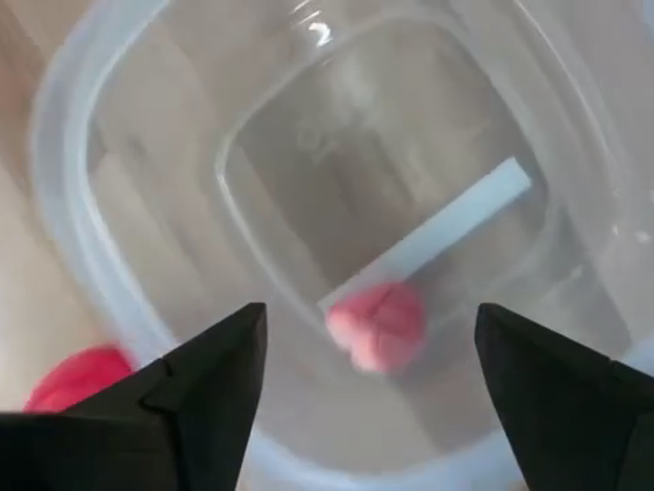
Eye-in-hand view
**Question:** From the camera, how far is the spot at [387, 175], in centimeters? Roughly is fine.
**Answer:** About 16 cm from the camera.

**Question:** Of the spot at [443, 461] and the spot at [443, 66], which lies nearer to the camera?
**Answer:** That's the spot at [443, 66].

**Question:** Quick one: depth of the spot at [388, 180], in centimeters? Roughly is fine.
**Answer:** 16 cm or so.

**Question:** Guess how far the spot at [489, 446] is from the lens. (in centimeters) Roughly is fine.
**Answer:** Looks like 17 cm.

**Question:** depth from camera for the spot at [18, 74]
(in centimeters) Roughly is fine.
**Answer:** Somewhere near 16 cm.

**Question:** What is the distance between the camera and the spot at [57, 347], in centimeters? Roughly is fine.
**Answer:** The depth is 18 cm.

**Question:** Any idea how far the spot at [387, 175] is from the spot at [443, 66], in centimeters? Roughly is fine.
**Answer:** Around 4 cm, point to point.

